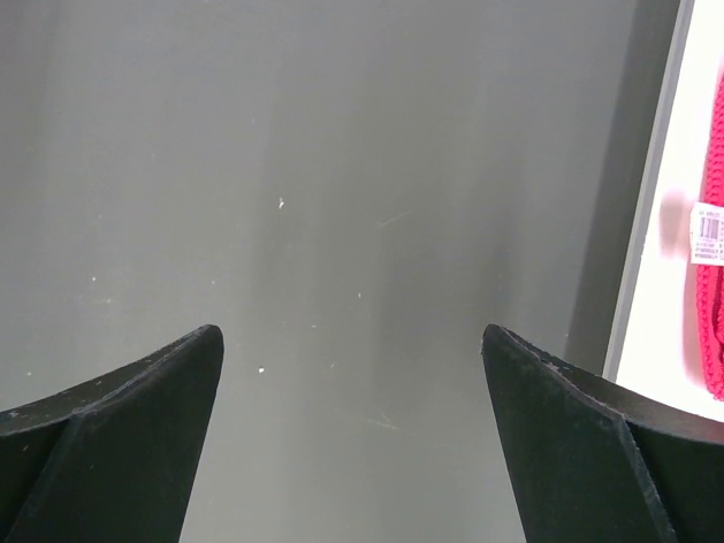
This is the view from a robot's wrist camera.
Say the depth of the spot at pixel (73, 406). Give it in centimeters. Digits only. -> 8.0
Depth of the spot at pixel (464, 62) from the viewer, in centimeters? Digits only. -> 25.8
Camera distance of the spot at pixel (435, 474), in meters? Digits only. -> 0.250
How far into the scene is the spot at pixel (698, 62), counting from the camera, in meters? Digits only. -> 0.197
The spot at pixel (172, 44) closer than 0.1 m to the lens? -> no
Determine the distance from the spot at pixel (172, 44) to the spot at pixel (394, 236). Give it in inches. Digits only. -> 8.4
